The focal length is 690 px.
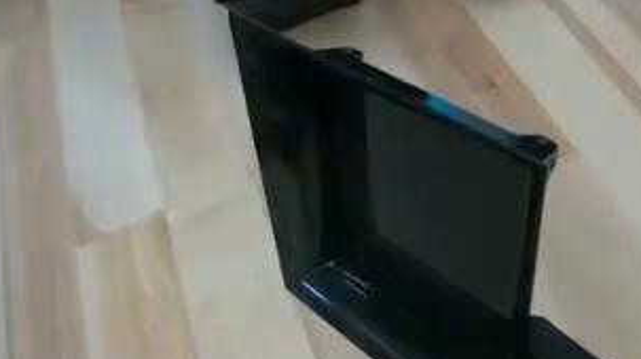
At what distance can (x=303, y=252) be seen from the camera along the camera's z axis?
0.137 m

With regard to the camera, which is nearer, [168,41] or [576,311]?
[576,311]

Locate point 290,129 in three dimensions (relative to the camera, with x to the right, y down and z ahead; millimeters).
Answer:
(-5, -8, 124)

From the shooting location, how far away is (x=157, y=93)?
395 millimetres

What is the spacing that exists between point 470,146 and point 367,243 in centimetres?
3.8

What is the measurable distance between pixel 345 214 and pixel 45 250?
0.259m

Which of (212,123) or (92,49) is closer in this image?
(212,123)

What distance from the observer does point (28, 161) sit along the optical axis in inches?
15.49

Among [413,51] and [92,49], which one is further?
[92,49]

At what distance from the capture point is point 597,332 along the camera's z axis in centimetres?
23.1

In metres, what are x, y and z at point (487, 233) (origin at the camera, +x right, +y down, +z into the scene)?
(0.024, 0.008, 0.097)

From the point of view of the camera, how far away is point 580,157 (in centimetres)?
28.0

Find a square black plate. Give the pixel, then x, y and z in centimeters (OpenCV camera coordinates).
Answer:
[405,227], at (1.4, 0.8, 11.3)

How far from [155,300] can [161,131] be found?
0.336ft

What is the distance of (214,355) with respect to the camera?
11.01 inches

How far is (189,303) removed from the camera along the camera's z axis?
0.986 feet

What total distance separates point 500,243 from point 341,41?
0.294 m

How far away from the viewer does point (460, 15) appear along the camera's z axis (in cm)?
36.1
